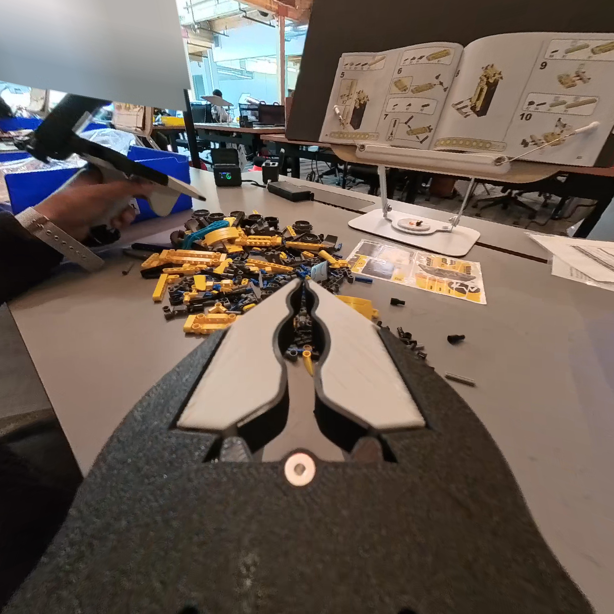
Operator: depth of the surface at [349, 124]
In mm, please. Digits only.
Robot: 424
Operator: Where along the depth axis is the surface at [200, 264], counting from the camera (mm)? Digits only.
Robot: 355
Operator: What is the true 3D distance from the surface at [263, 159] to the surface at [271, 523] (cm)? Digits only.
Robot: 339.5
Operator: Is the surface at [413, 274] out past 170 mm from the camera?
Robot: Yes
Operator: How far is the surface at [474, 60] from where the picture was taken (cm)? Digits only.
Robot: 33.1
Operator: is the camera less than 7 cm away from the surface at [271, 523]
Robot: Yes
